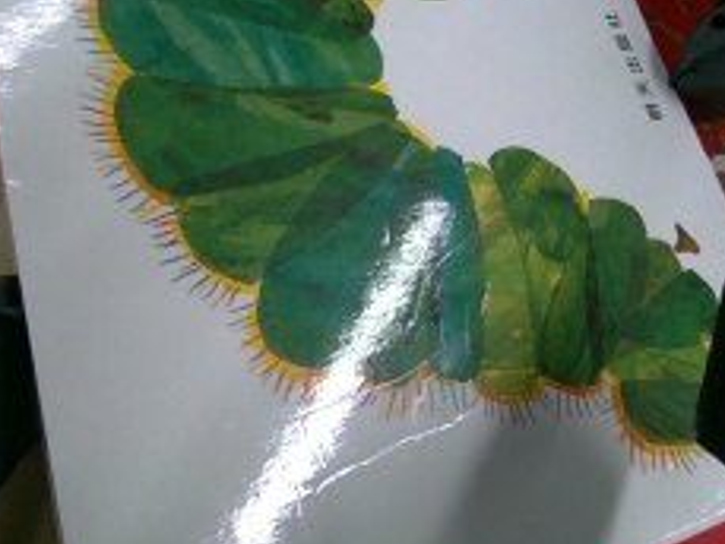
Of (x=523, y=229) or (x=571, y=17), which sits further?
(x=571, y=17)

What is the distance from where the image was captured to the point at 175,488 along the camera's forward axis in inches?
3.14

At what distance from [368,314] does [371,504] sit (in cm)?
2.5

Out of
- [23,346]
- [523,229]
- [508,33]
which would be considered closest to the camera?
[23,346]

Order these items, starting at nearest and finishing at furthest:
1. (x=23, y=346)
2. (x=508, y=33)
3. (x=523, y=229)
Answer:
(x=23, y=346)
(x=523, y=229)
(x=508, y=33)

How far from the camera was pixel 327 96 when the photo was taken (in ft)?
0.353

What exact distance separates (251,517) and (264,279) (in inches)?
1.17

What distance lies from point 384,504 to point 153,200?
1.94 inches

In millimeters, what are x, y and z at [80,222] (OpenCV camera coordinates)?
(-35, -6, 83)

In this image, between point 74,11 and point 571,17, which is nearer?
point 74,11

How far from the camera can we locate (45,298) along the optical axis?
80mm

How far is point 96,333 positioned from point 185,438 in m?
0.017

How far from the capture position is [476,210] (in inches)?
4.19

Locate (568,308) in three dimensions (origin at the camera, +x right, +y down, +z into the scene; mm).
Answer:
(31, 6, 109)

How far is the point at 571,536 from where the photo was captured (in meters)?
0.099

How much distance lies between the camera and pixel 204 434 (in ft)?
0.270

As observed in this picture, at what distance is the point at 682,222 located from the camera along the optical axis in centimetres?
12.5

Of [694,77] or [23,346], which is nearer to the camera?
[23,346]

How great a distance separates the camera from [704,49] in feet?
0.462

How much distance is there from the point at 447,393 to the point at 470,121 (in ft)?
0.142

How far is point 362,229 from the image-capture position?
9.8 centimetres

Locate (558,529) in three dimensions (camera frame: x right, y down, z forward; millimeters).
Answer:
(27, 36, 99)

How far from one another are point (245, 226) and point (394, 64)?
0.037 meters
